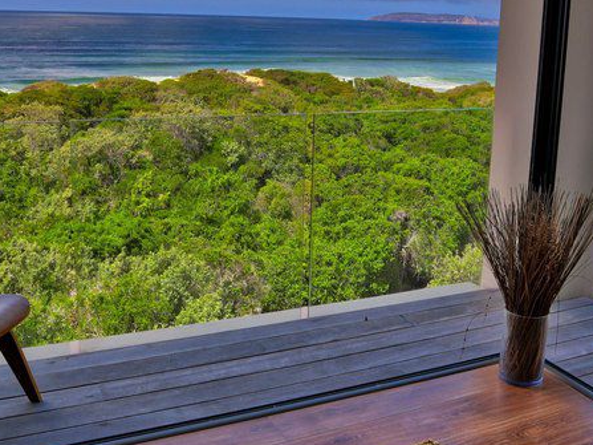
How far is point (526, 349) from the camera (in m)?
2.75
